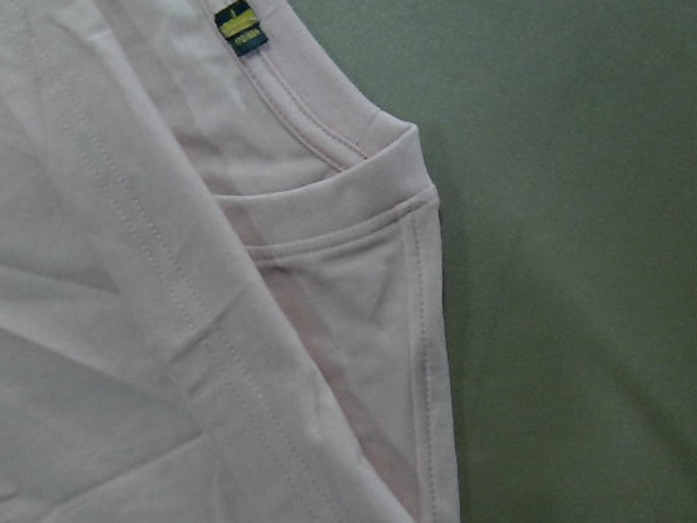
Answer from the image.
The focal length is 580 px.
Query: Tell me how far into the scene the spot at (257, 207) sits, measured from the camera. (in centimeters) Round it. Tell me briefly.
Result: Seen from the camera, the spot at (257, 207) lies at a depth of 18 cm.
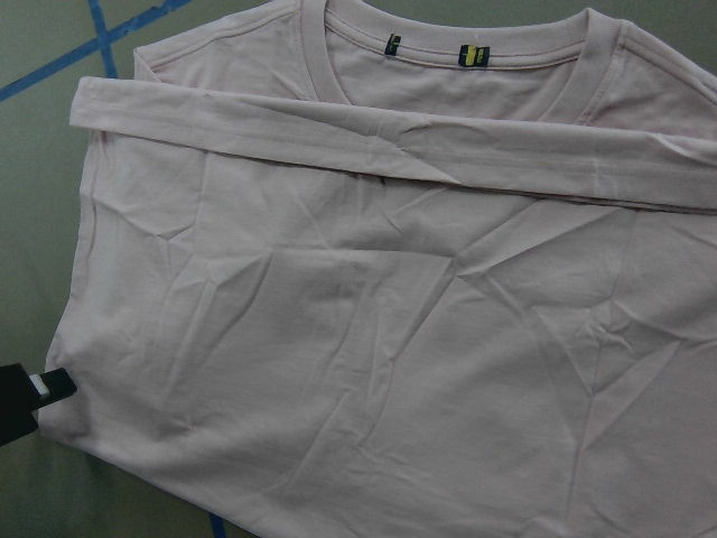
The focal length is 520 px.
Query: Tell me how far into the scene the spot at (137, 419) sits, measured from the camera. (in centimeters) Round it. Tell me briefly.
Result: Seen from the camera, the spot at (137, 419) lies at a depth of 38 cm.
